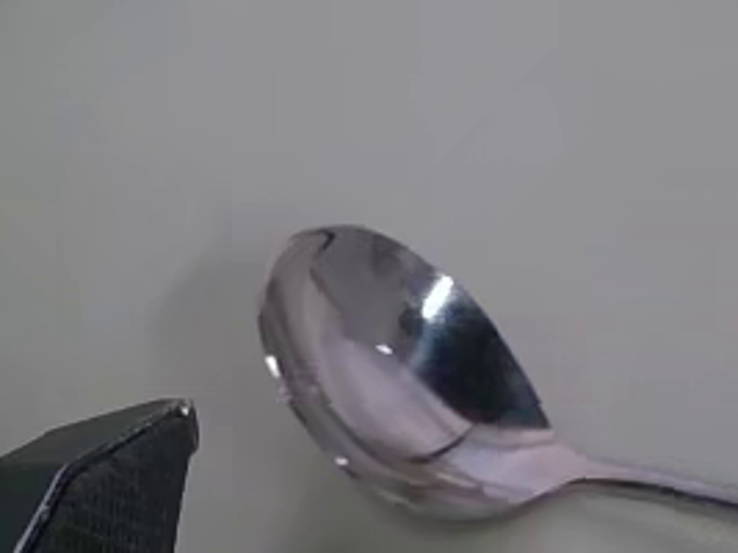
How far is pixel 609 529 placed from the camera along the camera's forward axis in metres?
0.134

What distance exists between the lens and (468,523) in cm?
13.2

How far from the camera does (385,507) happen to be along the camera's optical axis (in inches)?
5.22

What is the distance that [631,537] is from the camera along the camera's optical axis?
5.27 inches

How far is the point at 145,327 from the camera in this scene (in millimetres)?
148

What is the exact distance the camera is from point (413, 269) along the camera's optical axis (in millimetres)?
153

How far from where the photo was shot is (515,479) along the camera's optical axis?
138mm

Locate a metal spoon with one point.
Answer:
[410,377]

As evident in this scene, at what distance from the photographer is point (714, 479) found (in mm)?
142

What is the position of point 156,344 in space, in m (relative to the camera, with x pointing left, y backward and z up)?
(0.028, -0.146, -0.009)
